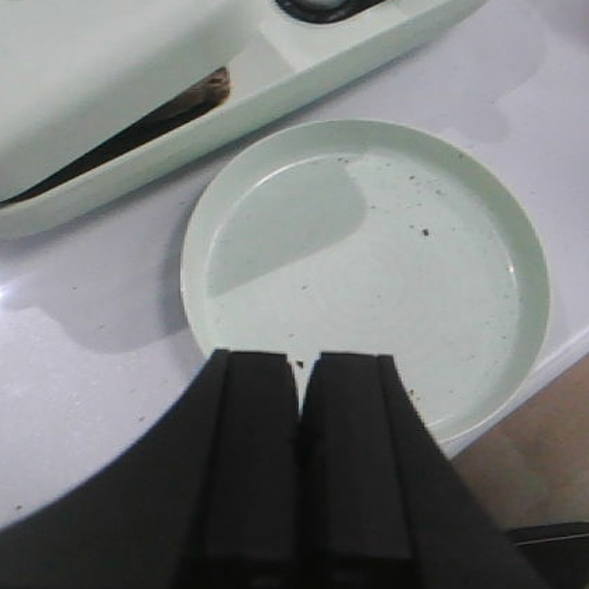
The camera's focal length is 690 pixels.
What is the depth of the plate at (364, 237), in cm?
34.6
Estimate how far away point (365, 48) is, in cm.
37.1
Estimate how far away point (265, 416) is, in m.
0.10
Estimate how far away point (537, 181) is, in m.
0.40
